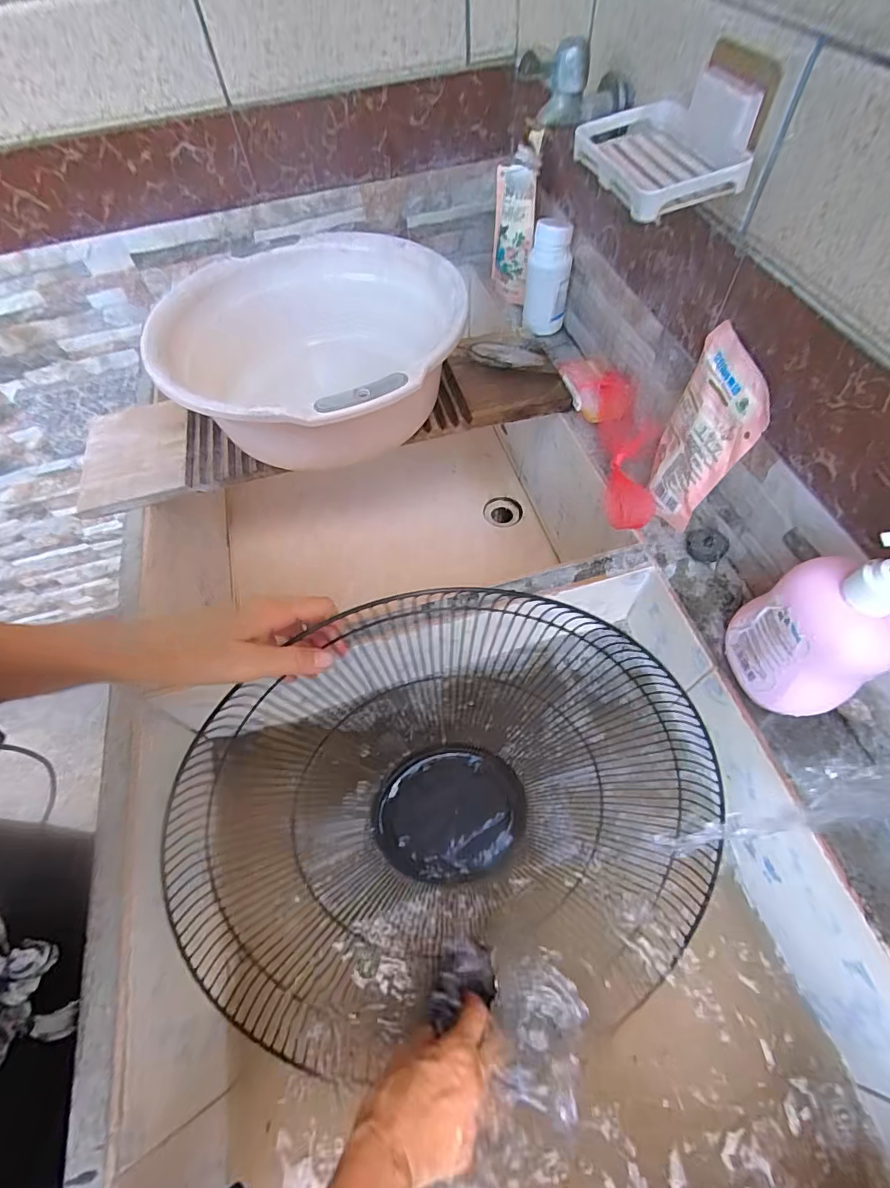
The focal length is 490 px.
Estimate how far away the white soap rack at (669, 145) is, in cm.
34.7
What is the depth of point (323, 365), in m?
0.470
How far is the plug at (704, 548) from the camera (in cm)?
46.5
